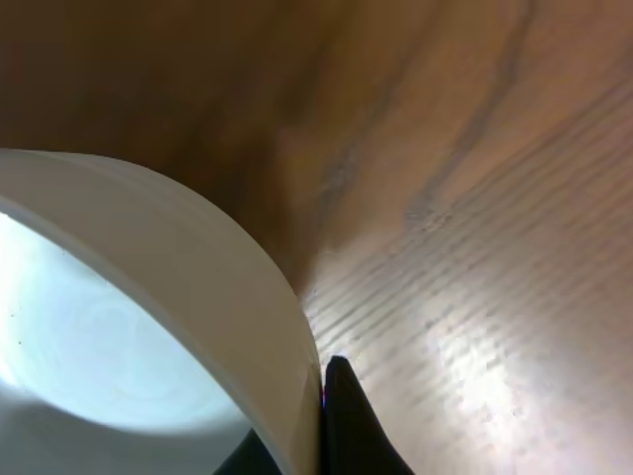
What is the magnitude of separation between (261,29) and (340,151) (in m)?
0.04

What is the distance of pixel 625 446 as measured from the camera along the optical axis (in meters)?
0.14

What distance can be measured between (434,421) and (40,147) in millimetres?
145

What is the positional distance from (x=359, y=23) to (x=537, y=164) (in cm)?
5.8

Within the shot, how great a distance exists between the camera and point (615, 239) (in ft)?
0.38

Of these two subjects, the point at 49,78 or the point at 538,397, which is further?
the point at 538,397

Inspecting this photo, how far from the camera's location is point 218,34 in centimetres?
10.4

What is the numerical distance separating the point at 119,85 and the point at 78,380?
0.08 m

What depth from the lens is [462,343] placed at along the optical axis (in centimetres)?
13.0

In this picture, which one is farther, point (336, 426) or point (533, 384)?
point (533, 384)

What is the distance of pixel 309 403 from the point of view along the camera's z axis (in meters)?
0.07

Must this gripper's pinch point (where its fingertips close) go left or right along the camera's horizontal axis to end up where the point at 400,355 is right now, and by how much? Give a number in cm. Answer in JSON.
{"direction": "right", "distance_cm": 2.7}

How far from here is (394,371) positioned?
0.442 feet

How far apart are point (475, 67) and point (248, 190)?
0.07 metres

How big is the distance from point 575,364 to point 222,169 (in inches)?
4.75

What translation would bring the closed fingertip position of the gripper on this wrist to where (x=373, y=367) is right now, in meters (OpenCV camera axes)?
(0.019, 0.006, 0.040)

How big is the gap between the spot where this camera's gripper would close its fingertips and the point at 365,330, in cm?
3.9

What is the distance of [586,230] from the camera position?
4.59 inches

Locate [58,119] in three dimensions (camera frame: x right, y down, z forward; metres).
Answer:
(-0.069, -0.032, 0.113)

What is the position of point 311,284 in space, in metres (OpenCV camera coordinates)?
(-0.001, 0.014, 0.126)

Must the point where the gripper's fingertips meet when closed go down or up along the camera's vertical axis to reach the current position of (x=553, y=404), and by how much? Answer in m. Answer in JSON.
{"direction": "down", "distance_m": 0.019}

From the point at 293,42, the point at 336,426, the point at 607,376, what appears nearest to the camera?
the point at 336,426

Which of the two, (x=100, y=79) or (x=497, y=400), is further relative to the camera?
(x=497, y=400)

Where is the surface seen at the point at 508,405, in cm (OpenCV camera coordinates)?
(6.2, 5.4, 13.7)

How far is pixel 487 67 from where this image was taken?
104 millimetres

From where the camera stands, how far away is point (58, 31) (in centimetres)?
10.6

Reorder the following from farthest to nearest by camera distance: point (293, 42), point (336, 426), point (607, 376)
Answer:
1. point (607, 376)
2. point (293, 42)
3. point (336, 426)
